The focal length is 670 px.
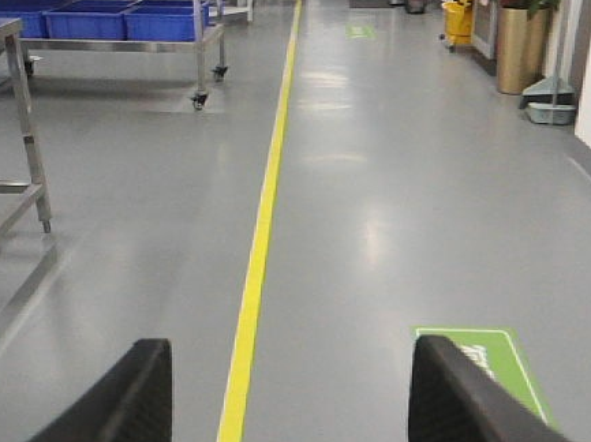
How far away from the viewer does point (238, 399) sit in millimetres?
1694

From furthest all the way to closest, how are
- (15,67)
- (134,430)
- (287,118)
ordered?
(287,118) > (15,67) > (134,430)

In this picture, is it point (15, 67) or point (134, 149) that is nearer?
point (15, 67)

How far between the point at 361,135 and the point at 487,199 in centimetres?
98.8

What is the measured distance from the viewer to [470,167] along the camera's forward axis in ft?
10.566

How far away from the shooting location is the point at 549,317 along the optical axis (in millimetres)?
2051

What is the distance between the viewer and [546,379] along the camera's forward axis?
1781 millimetres

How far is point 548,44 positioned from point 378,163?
69.86 inches

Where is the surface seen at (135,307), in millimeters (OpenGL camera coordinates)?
(-491, -268, -2076)

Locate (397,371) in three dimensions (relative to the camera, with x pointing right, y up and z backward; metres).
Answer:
(0.272, -0.402, -1.803)

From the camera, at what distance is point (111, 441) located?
83mm

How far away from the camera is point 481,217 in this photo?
2697 millimetres

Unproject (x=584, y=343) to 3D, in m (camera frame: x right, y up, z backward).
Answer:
(0.821, -0.348, -1.936)

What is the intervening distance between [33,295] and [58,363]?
1.308 ft

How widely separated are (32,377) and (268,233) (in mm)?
1040

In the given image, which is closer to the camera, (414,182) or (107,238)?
(107,238)

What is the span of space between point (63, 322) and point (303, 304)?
2.364ft

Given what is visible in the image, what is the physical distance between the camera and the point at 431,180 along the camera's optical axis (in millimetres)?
3056

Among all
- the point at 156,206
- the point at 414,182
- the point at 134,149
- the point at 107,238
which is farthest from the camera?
the point at 134,149

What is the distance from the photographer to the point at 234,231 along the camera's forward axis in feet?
8.450

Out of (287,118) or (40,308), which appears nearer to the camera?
(40,308)

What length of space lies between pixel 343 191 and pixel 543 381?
4.437 feet

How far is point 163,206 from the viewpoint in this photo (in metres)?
2.783
